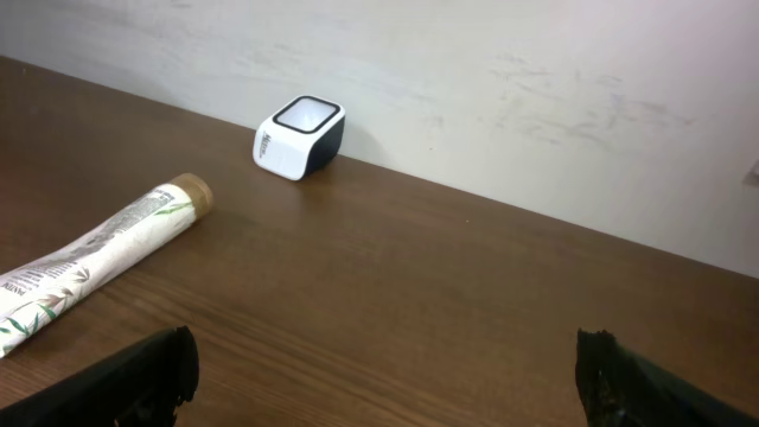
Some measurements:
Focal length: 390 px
How far ahead of your fingertips is the cream tube at pixel 45,285, counting only the way the gripper faces? [cm] Answer: 14.9
State whether the cream tube at pixel 45,285 appears left or right of the gripper. Answer: left
